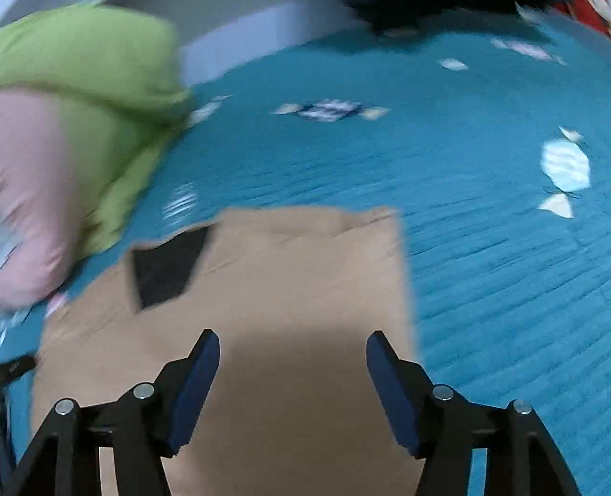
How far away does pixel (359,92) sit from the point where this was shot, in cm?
41.3
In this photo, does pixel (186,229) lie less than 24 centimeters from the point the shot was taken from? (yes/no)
no
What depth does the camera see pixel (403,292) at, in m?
0.190
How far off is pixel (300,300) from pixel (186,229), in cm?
19.0
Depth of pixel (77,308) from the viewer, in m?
0.294
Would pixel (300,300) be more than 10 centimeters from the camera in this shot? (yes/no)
yes
